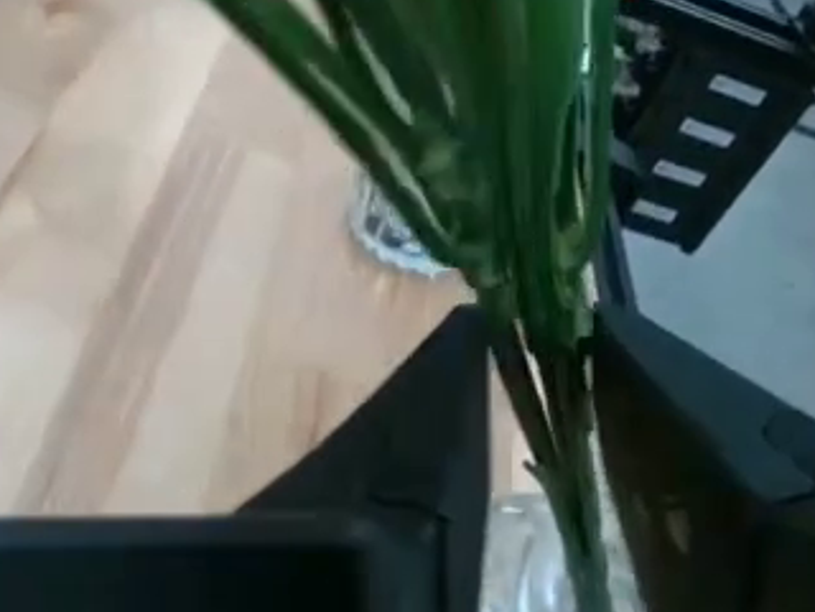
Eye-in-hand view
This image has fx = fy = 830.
how much left or right till im lined up with the bunched green stems at pixel (533, 325)
Use meters. Answer in JSON. Count right as positive. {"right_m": -0.001}
How far is the bunched green stems at pixel (533, 325) from where the picture was taken (meters)? Answer in JSON. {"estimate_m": 0.098}
Find the gripper-frame vertical offset from the pointing axis to the bunched green stems at pixel (533, 325). Use meters. Answer in JSON. Positive means down. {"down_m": -0.006}
